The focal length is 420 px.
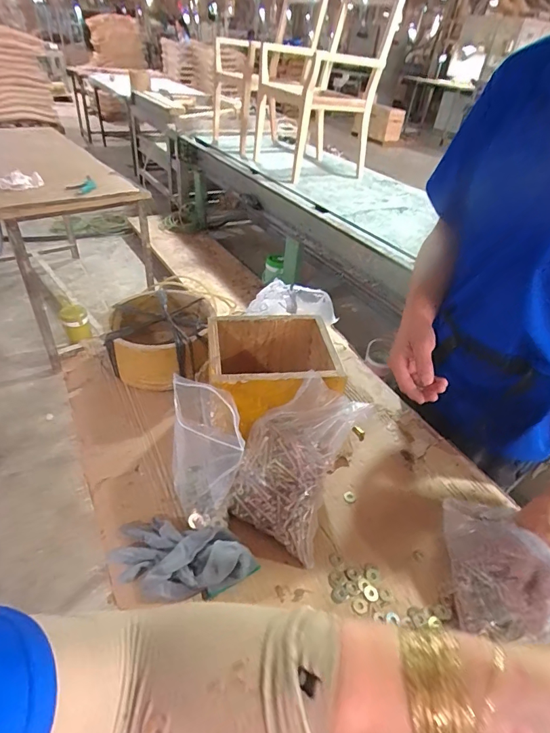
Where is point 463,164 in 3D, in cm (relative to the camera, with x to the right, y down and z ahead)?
(33.4, -35.7, 73.5)

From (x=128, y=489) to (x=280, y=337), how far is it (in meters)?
0.37

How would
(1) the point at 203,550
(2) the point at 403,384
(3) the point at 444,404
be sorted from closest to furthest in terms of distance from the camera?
(1) the point at 203,550, (2) the point at 403,384, (3) the point at 444,404

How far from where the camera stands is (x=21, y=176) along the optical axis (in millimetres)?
1763

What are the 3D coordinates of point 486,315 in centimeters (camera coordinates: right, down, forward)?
(34.2, -8.3, 67.2)

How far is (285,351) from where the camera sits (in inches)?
31.83

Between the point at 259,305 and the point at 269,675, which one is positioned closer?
the point at 269,675

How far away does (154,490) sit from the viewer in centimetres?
66.1

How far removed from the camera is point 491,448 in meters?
0.74

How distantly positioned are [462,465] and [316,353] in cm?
33.7

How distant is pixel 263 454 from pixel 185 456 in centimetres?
11.6

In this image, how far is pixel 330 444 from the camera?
25.95 inches

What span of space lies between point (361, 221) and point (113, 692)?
2.34 meters

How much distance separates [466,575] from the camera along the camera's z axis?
56.8 cm

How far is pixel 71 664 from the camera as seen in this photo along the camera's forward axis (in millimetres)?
211

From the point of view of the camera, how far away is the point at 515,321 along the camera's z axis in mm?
626

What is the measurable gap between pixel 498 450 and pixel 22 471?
169.6cm

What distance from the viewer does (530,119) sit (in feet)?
1.97

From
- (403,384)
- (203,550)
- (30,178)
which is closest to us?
(203,550)

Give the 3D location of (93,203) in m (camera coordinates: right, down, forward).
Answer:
(-0.784, -0.705, 1.797)

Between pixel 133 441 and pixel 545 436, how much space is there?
0.70 m

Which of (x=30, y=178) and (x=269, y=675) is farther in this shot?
(x=30, y=178)
